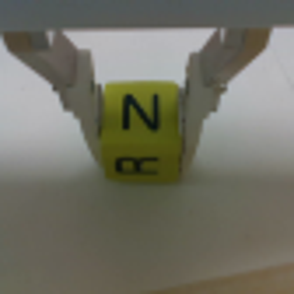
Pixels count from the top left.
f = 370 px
Input: how wide would u say the yellow block is
Report lengths in mm.
Output: 31 millimetres
Input: How big is the yellow block along its longest side, in mm?
Output: 45 millimetres
